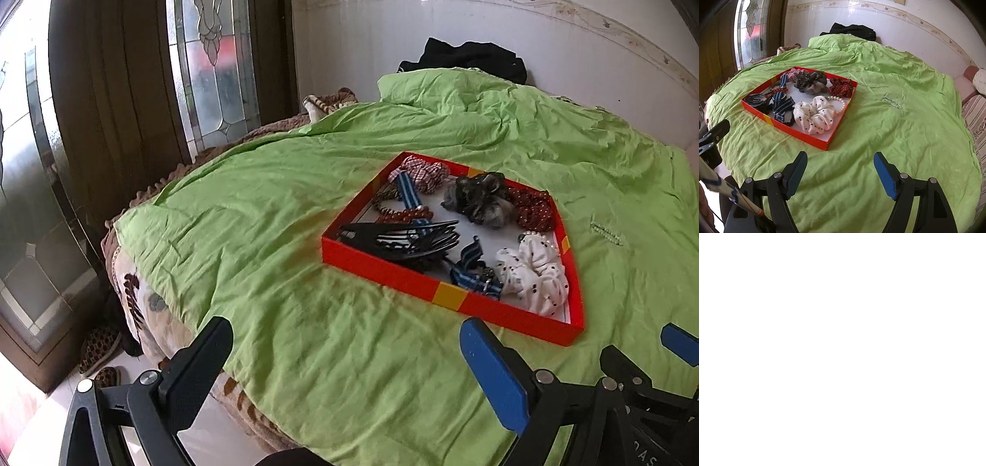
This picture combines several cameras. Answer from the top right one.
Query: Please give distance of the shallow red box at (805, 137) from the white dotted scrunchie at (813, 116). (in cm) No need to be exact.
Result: The distance separating the shallow red box at (805, 137) and the white dotted scrunchie at (813, 116) is roughly 5 cm.
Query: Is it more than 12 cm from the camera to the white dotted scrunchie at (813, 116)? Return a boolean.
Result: true
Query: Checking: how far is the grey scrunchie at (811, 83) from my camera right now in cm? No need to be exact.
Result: The camera's distance to the grey scrunchie at (811, 83) comes out to 27 cm.
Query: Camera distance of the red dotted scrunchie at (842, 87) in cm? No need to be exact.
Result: The camera sees the red dotted scrunchie at (842, 87) at a depth of 31 cm.
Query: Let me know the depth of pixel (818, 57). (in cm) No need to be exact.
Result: The distance from the camera to pixel (818, 57) is 50 cm.
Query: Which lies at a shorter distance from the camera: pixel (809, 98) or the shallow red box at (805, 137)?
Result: Depth-wise, of pixel (809, 98) and the shallow red box at (805, 137), the nearer is the shallow red box at (805, 137).
